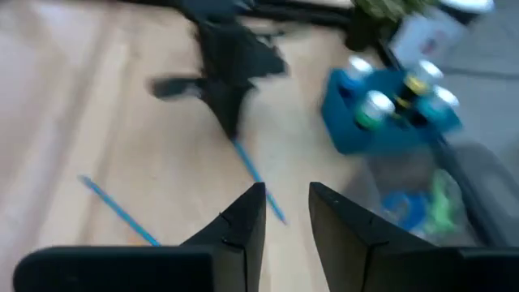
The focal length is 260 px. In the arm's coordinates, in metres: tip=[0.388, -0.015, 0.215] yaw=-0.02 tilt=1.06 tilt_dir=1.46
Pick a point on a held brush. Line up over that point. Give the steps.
Held brush: at (255, 175)
Spot straight below the gripper: below the image
Gap right in the image ≈ 0.013 m
Gap up in the image ≈ 0.138 m
Image right, in the arm's axes = (cos(yaw), sin(yaw)) = (cos(-0.02), sin(-0.02)) = (1.000, -0.020)
Image up, in the arm's axes = (-sin(yaw), cos(yaw)) = (0.020, 1.000)
Move = gap right × image right + gap up × image up = 0.013 × (1.000, -0.020) + 0.138 × (0.020, 1.000) = (0.016, 0.138) m
Goal = tip + move = (0.388, -0.015) + (0.016, 0.138) = (0.404, 0.123) m
Length of the move = √(0.016² + 0.138²) = 0.139 m
Already lined up (within 0.02 m)? 0.139 ≥ 0.02, so no
